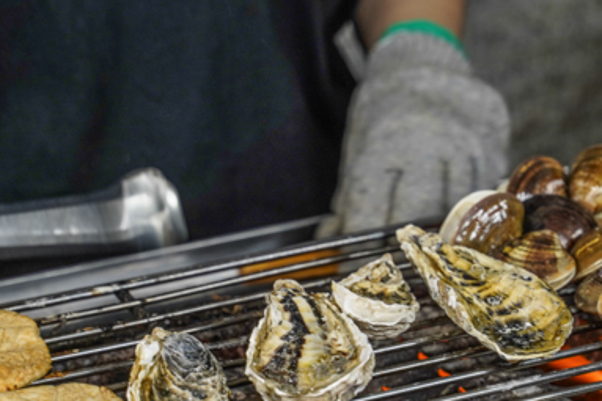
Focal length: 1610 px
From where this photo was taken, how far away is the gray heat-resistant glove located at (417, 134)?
117.8 cm
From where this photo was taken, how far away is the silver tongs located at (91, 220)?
105.3 cm
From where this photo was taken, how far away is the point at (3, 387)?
88.1 cm
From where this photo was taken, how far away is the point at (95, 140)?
126.9 cm
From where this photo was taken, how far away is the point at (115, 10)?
123.0 cm
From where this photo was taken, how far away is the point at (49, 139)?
124.9 cm
